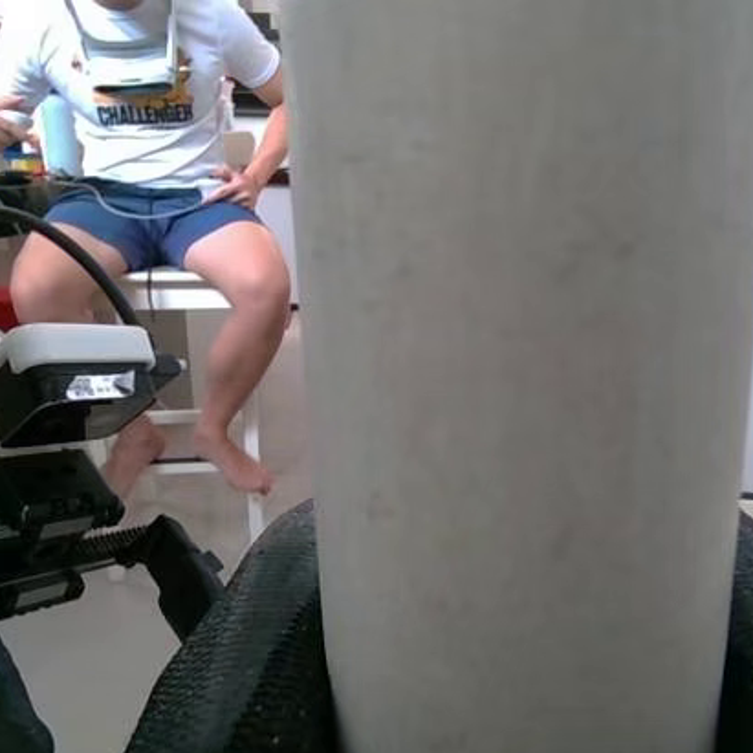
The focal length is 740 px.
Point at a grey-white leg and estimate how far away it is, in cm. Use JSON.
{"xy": [530, 440], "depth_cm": 5.3}
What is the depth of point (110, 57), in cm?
131.1
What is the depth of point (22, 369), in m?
0.23
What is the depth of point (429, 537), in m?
0.06
